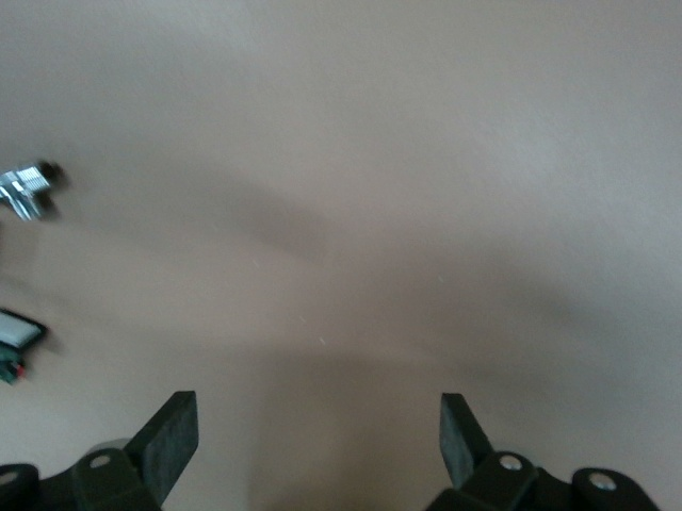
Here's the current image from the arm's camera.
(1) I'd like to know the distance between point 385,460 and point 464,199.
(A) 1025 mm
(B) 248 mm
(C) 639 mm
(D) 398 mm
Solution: B
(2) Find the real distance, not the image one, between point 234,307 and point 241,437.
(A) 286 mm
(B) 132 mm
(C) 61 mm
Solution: B
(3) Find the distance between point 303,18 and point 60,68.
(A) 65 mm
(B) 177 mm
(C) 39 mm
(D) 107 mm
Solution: B
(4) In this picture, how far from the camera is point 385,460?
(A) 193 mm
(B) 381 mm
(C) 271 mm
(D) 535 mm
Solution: B
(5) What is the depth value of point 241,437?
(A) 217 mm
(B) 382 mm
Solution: B
